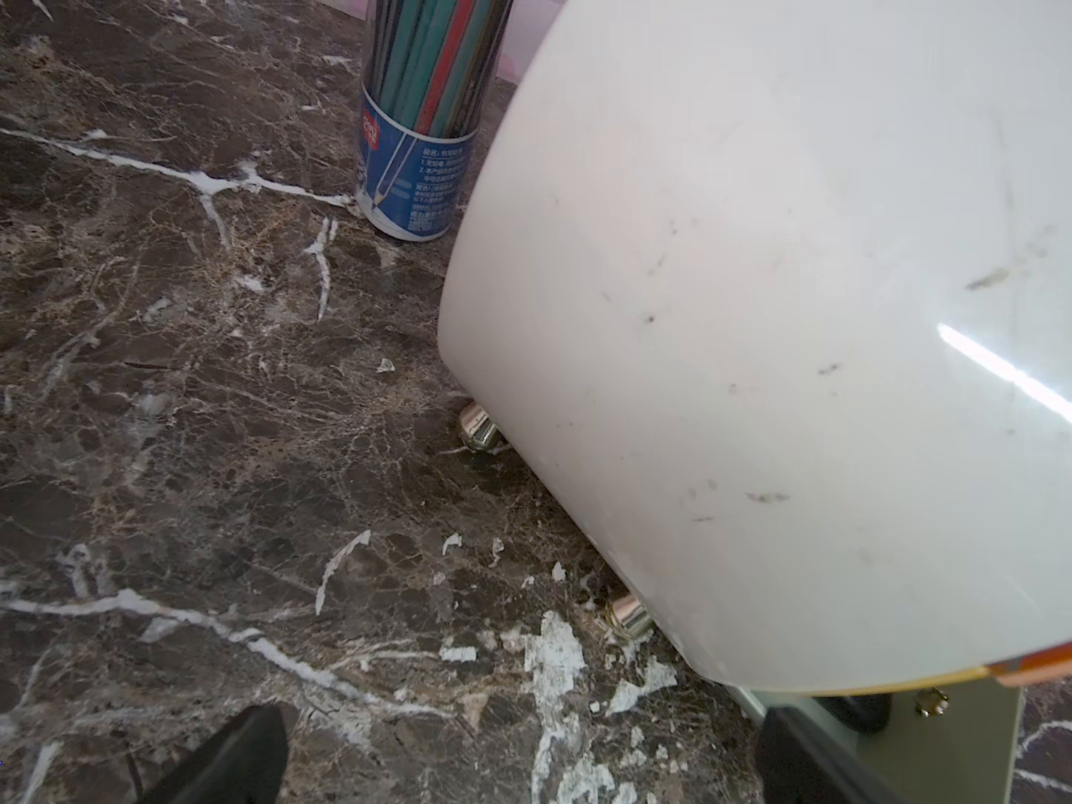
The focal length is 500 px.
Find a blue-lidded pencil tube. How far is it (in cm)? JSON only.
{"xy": [434, 42], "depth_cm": 22.7}
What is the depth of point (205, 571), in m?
0.221
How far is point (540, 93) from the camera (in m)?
0.121
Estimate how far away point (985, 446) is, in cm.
9.7
